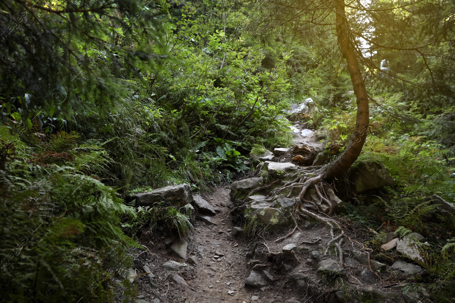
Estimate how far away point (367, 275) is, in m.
3.379
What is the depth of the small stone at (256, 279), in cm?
388.1
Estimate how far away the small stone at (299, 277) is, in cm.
364.1
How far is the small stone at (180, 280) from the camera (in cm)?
372.5
